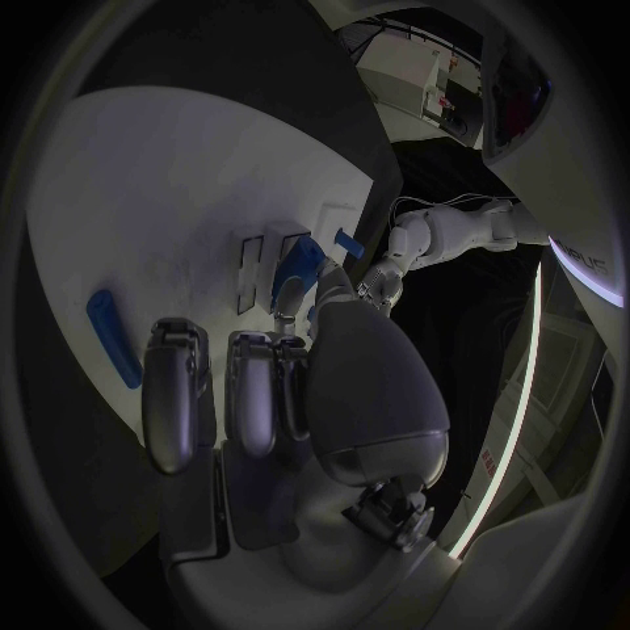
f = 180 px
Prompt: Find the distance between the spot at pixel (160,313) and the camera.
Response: 8.5 cm.

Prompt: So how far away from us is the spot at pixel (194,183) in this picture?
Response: 7.1 cm.

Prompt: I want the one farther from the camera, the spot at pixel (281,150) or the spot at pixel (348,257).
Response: The spot at pixel (348,257).

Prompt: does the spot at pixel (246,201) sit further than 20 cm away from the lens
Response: No.

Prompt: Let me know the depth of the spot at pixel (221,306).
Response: 13.1 cm.

